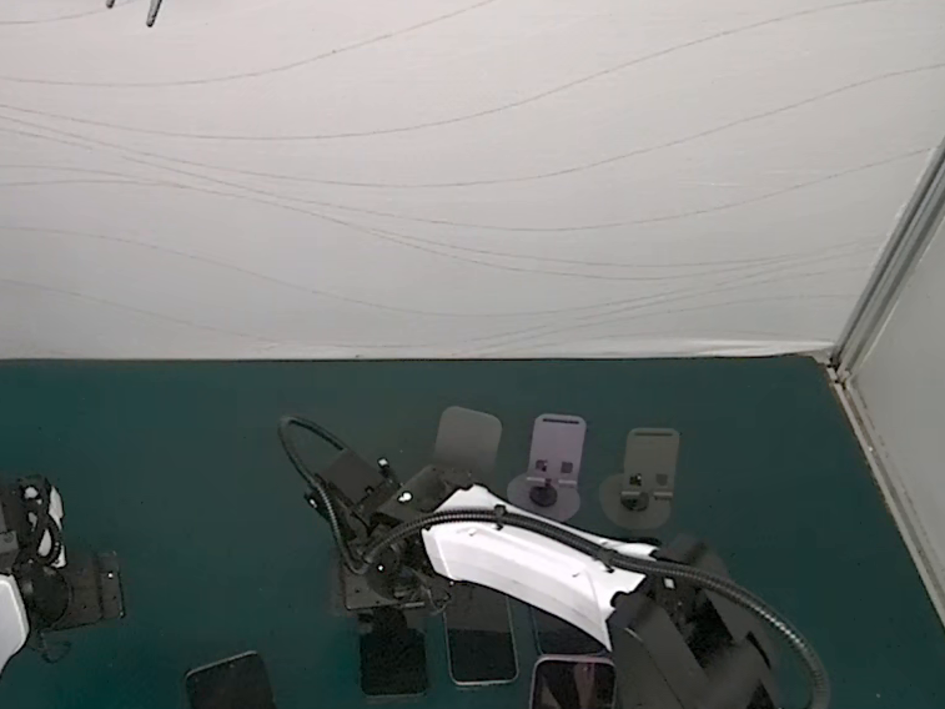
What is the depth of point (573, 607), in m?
0.623
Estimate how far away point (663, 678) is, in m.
0.562
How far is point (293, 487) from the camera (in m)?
0.801
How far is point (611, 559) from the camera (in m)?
0.602
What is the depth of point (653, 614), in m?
0.569
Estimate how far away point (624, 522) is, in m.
1.091
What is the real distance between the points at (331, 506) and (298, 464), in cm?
4.7
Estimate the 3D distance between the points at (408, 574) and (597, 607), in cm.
18.1
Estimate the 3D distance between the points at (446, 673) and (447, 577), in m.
0.259
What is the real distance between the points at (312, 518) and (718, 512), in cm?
53.7
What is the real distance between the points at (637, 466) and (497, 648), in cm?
26.3
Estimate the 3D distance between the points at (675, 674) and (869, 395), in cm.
88.0
